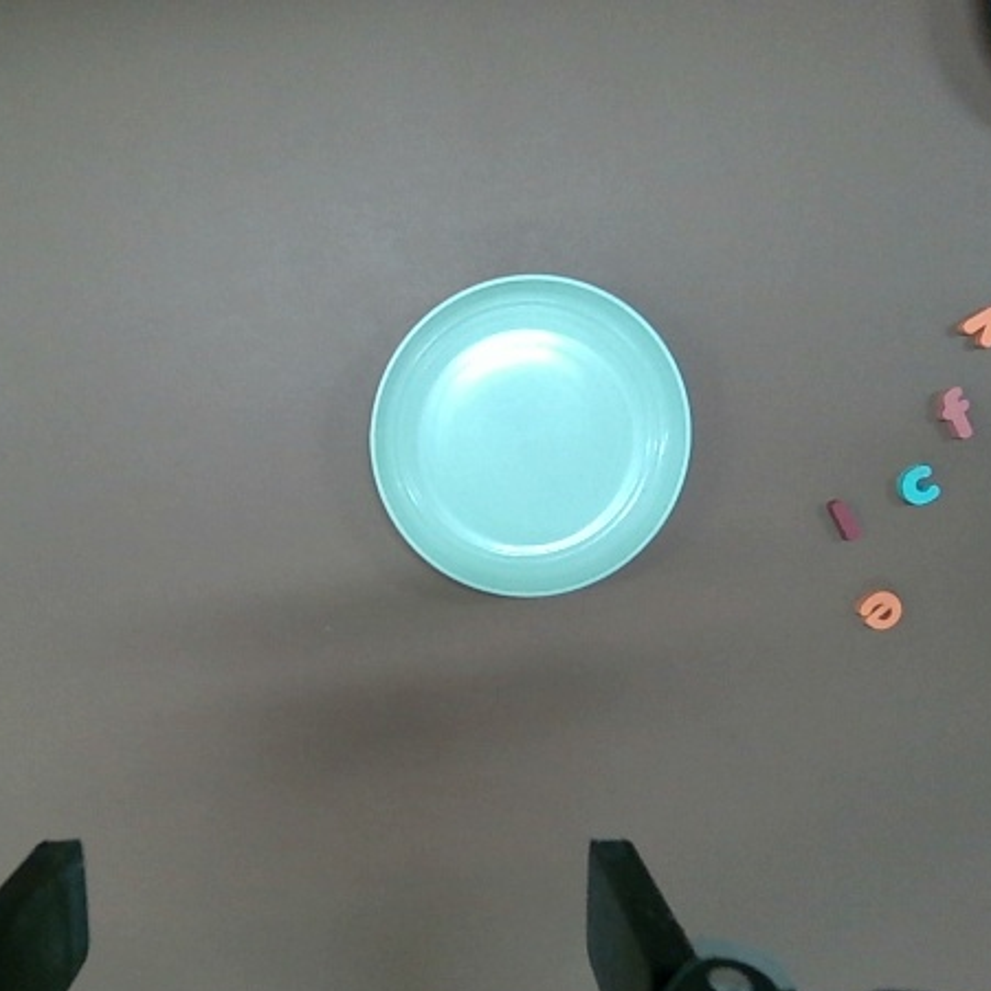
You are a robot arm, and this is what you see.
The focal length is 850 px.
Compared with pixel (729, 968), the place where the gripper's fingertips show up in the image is higher.
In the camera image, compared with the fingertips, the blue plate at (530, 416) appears higher.
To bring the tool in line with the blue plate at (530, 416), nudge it right.
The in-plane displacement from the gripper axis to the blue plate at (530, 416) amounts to 9.6 centimeters right and 10.5 centimeters up.
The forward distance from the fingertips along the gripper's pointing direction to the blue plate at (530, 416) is 38.7 centimeters.
